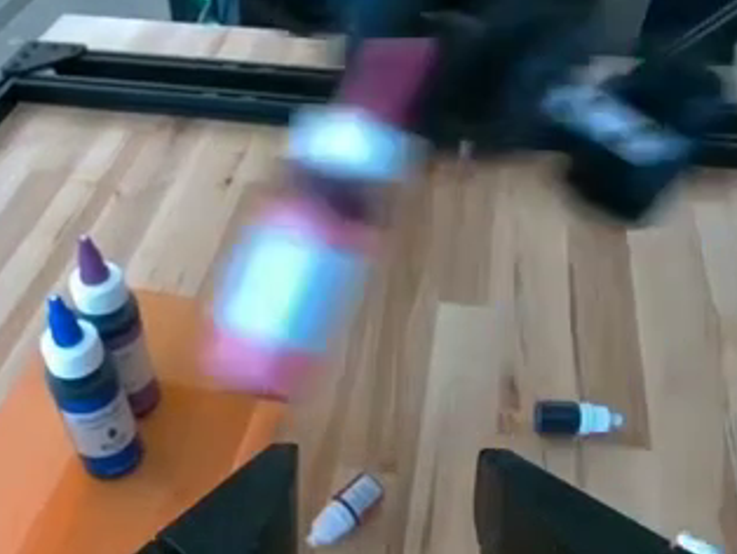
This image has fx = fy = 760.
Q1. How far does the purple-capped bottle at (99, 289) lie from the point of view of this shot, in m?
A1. The camera is 0.391 m from the purple-capped bottle at (99, 289).

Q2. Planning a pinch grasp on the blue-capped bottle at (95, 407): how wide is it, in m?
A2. roughly 0.031 m

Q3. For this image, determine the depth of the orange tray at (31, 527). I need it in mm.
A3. 404 mm.

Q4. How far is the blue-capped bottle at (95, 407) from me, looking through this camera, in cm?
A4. Depth: 38.2 cm.

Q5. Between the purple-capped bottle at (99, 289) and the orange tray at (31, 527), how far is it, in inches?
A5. I'd say 5.2 in.

